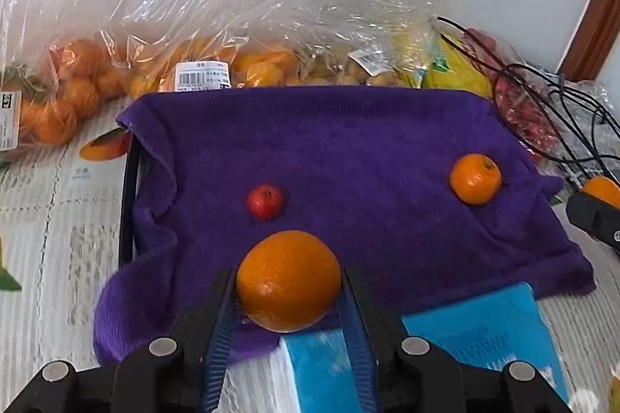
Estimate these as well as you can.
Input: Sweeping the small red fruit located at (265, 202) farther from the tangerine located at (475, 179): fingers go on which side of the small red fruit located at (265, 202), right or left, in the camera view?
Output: Right
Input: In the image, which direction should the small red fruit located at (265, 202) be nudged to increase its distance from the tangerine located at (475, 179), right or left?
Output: Left
